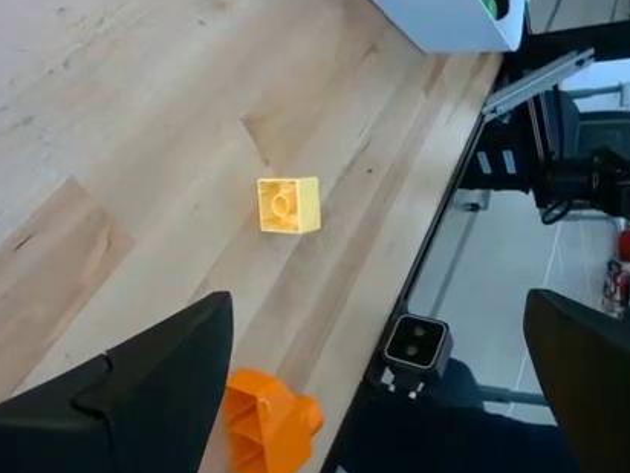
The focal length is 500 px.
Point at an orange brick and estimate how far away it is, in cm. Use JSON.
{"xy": [266, 421], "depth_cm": 27.1}
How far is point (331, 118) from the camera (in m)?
0.352
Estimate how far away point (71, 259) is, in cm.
21.0
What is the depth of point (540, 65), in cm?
62.1
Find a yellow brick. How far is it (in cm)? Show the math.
Pixel: (289, 204)
Endpoints: (258, 206), (320, 204)
Span in pixels = sqrt((320 - 258)^2 + (206 - 204)^2) = 62 px
True span ≈ 3.9 cm
Depth = focal length * true span / span in pixels = 500 * 3.9 / 62 = 31.5 cm
